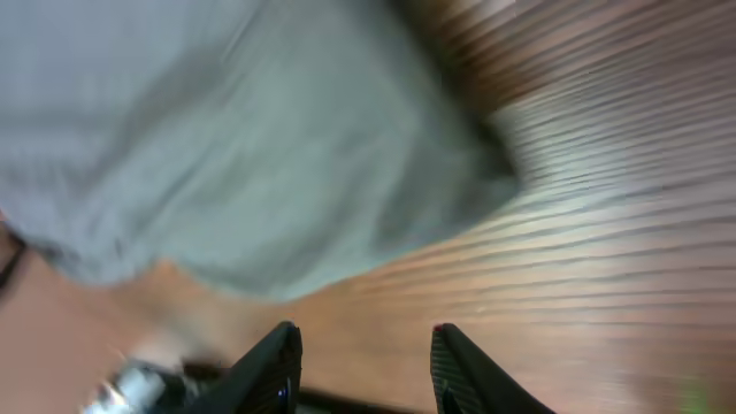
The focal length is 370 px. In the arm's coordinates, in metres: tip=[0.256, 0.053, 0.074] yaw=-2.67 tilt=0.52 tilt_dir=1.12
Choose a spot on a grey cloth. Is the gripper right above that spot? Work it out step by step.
Grey cloth: at (238, 139)
Spot straight below the gripper: (451, 165)
Error right in the image ~ -0.113 m
Error up in the image ~ -0.017 m, after correcting for the viewing angle (in raw pixels, the point is above the landing spot)
Image right, in the arm's axes = (cos(yaw), sin(yaw)) = (cos(-2.67), sin(-2.67)) = (-0.891, -0.454)
Image up, in the arm's axes = (-sin(yaw), cos(yaw)) = (0.454, -0.891)
Move = error right * image right + error up * image up = -0.113 * (-0.891, -0.454) + (-0.017) * (0.454, -0.891) = (0.093, 0.066) m
Target = tip + move = (0.256, 0.053) + (0.093, 0.066) = (0.349, 0.119) m
Length of the move = sqrt(0.093**2 + 0.066**2) = 0.114 m
Lined up (within 0.02 m)? 0.114 >= 0.02, so no
